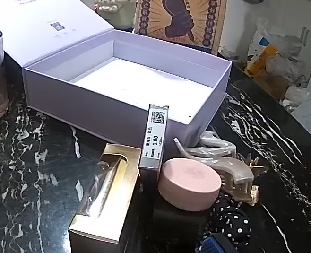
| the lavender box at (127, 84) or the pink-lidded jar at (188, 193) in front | pink-lidded jar |
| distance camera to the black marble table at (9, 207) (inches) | 9.1 |
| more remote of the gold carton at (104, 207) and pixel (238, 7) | pixel (238, 7) |
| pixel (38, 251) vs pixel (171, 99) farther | pixel (171, 99) |
